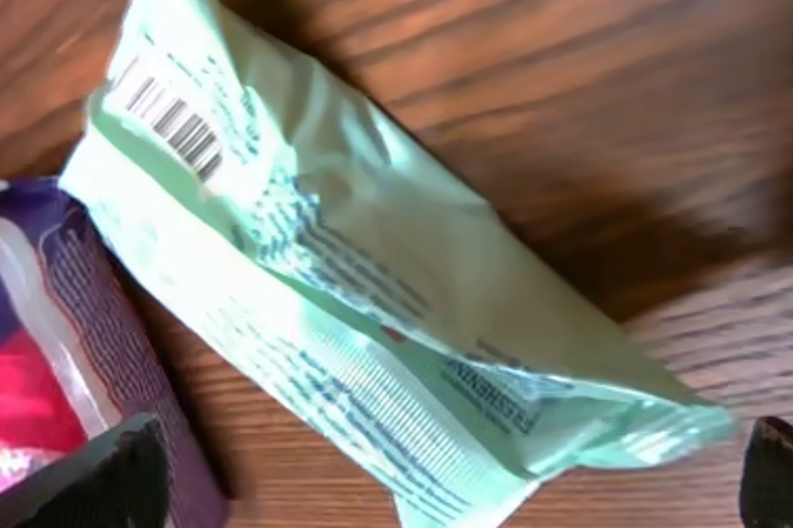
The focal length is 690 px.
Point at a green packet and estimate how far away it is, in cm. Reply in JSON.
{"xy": [293, 226], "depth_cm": 11.1}
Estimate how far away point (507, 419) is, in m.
0.112
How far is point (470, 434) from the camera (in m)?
0.111
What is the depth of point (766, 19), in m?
0.098
